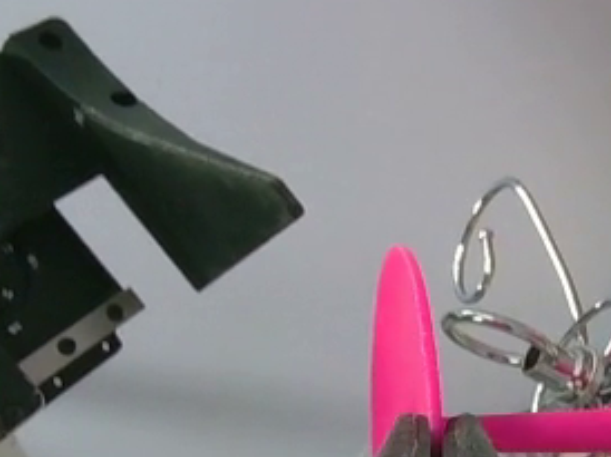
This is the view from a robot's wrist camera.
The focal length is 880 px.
Which one's nearer, pixel (192, 326) or pixel (600, 382)? Tell me briefly.
Answer:
Pixel (600, 382), by the look of it.
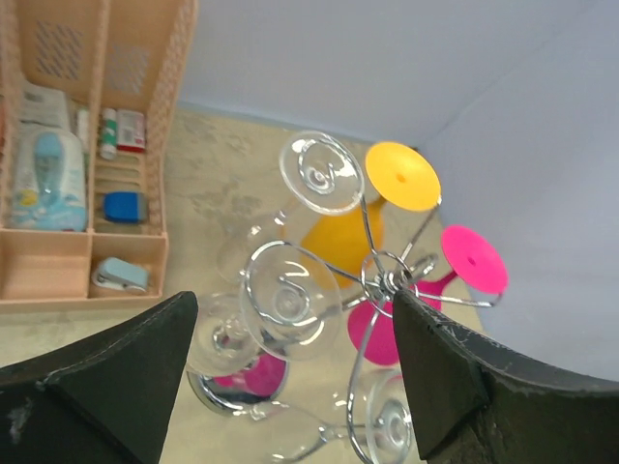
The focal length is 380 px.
Which one's nearer, pixel (328, 38) or pixel (193, 375)? Tell me briefly.
Answer:
Pixel (193, 375), by the look of it.
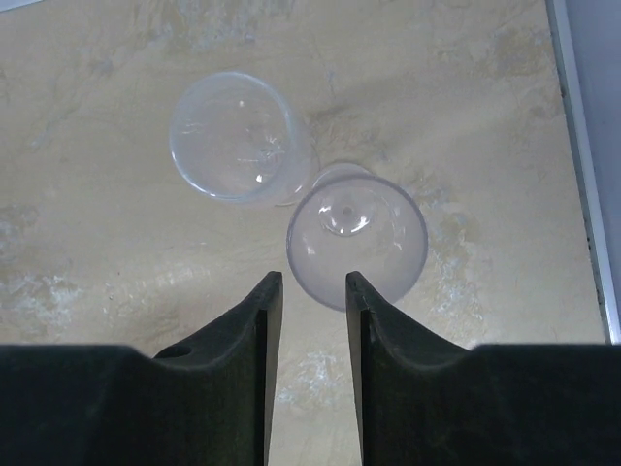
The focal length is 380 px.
Which one's nearer, pixel (297, 297) or pixel (232, 352)? Tell me briefly.
Answer:
Pixel (232, 352), by the look of it.
